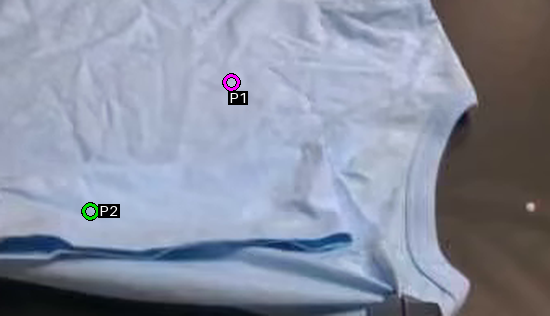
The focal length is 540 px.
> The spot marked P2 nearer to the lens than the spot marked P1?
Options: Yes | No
Yes
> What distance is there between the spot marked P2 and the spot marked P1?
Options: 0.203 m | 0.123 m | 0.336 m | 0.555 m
0.123 m
